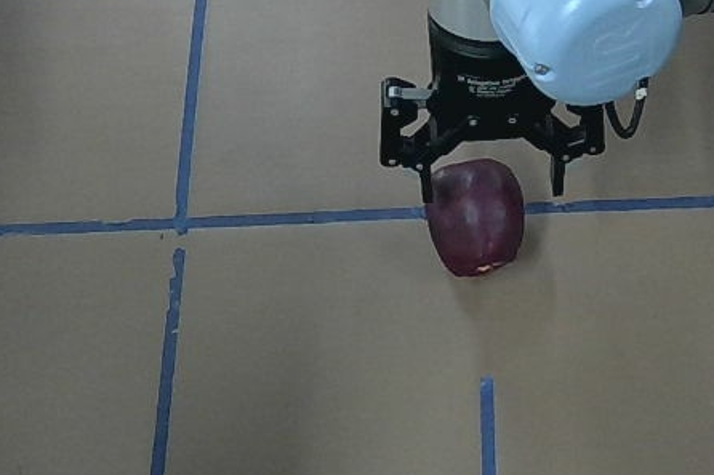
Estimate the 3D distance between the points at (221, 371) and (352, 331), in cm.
10.2
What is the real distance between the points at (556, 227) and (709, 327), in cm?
13.9
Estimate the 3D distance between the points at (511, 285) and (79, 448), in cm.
34.4
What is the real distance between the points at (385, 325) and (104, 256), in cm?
23.6
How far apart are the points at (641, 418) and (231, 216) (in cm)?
35.9
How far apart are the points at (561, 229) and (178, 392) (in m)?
0.316
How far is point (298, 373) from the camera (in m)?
0.836
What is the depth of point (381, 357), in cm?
83.8
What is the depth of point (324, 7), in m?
0.978
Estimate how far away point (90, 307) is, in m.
0.870
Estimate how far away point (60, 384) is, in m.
0.842
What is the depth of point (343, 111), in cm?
93.2
